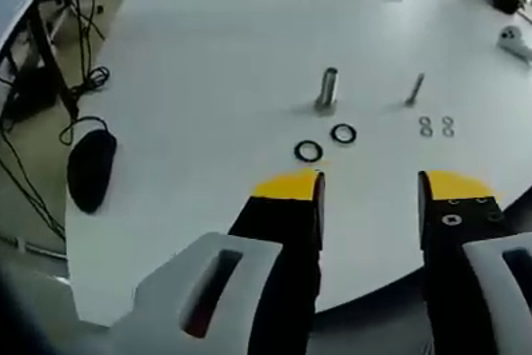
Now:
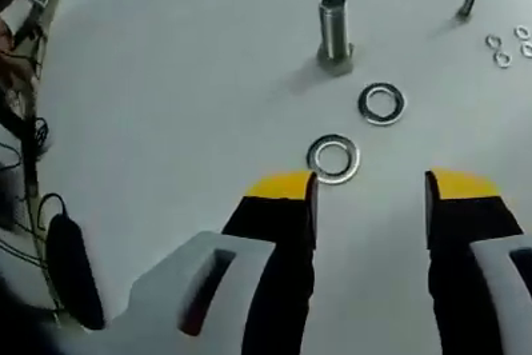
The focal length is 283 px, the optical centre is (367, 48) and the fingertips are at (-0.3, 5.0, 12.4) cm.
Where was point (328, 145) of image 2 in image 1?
[308, 146]
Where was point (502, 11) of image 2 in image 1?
[438, 104]
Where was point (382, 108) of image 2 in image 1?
[343, 136]
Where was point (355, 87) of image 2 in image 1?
[331, 123]
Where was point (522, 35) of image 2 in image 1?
[447, 121]
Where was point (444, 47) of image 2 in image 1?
[392, 116]
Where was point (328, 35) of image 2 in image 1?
[325, 90]
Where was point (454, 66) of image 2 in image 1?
[393, 127]
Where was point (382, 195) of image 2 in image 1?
[335, 187]
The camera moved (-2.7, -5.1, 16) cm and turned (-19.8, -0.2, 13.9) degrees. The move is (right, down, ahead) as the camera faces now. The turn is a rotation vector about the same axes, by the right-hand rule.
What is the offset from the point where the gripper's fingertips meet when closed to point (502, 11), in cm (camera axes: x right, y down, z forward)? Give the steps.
Same point in image 1: (438, 104)
Lens distortion: too large to triangulate
Estimated depth: about 28.0 cm
Right of the camera: about 14.5 cm
Down from the camera: about -4.0 cm
From the fingertips = (right, down, depth) - fingertips = (14.5, -4.0, 28.0) - (-0.3, 5.0, 12.4) = (14.8, -9.0, 15.6) cm
Would closing now pinch that exact spot? no
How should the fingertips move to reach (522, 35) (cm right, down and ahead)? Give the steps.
Same point in image 1: (447, 121)
Lens distortion: too large to triangulate
Estimated depth: about 26.0 cm
Right of the camera: about 15.9 cm
Down from the camera: about -1.3 cm
From the fingertips = (right, down, depth) - fingertips = (15.9, -1.3, 26.0) - (-0.3, 5.0, 12.4) = (16.2, -6.3, 13.6) cm
Would closing now pinch that exact spot? no
